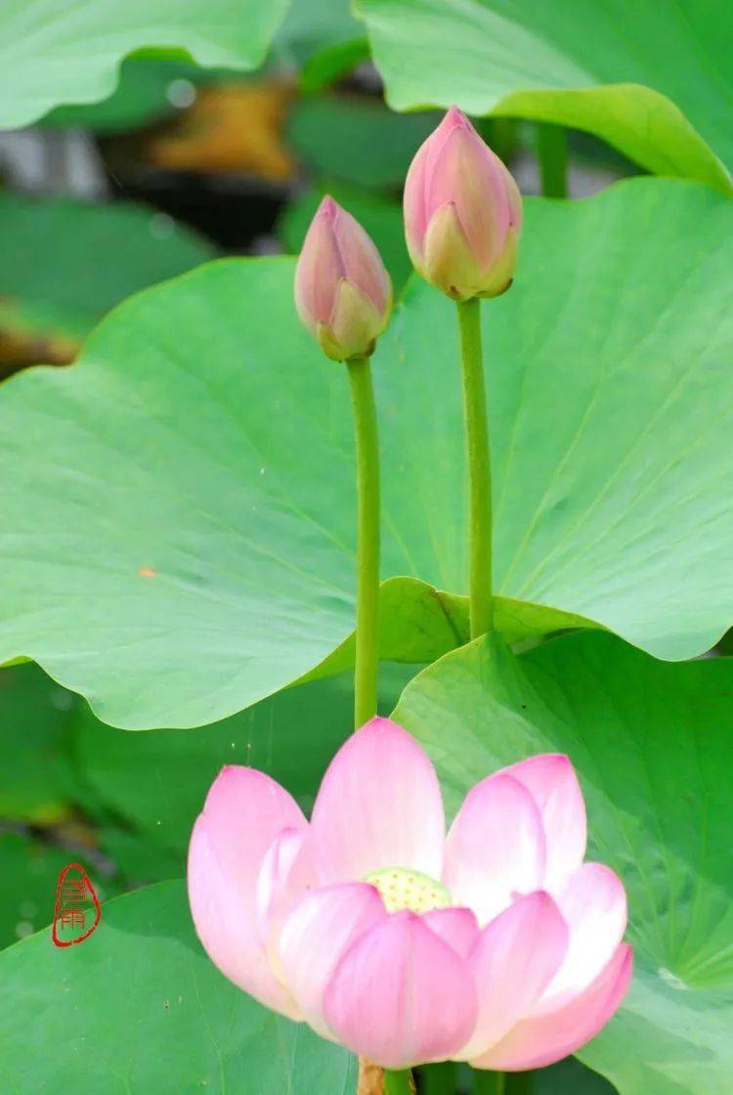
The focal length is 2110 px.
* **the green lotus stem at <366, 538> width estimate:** 10 mm
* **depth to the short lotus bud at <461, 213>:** 1046 mm
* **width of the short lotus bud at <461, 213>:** 58 mm
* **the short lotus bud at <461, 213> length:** 93 mm
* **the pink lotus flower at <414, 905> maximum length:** 194 mm
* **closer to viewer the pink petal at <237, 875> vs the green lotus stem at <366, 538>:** the pink petal
